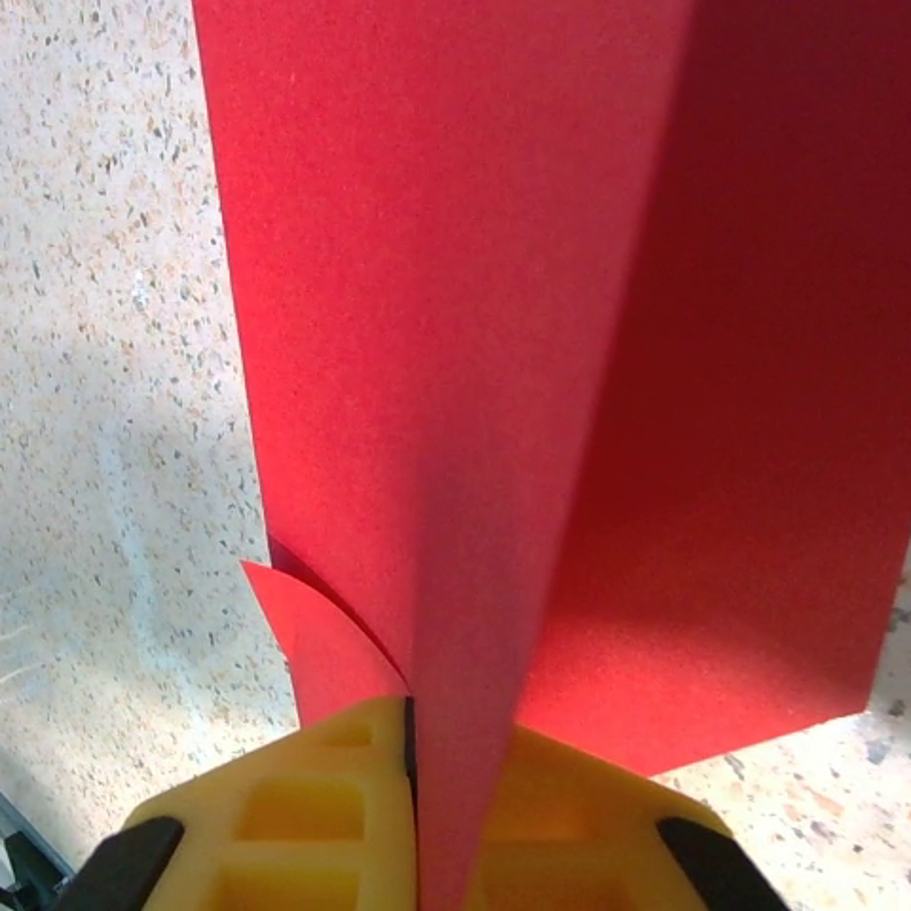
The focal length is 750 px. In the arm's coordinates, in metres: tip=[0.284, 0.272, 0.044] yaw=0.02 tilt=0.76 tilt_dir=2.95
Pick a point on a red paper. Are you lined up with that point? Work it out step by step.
Red paper: pixel (722, 188)
Where the gripper would land, going straight down: (541, 651)
Offset right in the picture ≈ 0.019 m
Offset up in the picture ≈ 0.065 m
Picture right, in the arm's axes = (cos(yaw), sin(yaw)) = (cos(0.02), sin(0.02)) = (1.000, 0.020)
Picture up, in the arm's axes = (-sin(yaw), cos(yaw)) = (-0.020, 1.000)
Move = offset right * picture right + offset up * picture up = 0.019 * (1.000, 0.020) + 0.065 * (-0.020, 1.000) = (0.018, 0.065) m
Goal = tip + move = (0.284, 0.272) + (0.018, 0.065) = (0.302, 0.337) m
Distance to move = sqrt(0.018^2 + 0.065^2) = 0.067 m
Lined up (within 0.02 m)? 0.067 >= 0.02, so no
